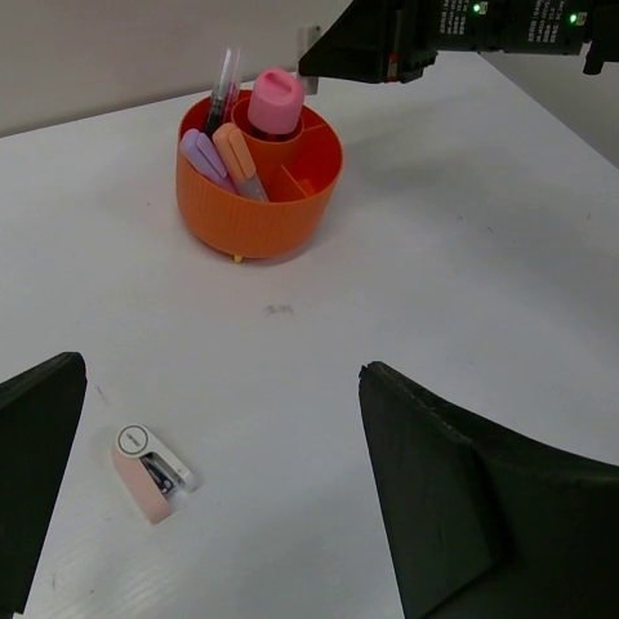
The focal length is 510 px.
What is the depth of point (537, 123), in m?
0.708
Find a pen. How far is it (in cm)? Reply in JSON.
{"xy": [230, 142], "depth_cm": 39.7}
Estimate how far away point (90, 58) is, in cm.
51.8
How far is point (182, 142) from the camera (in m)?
0.402
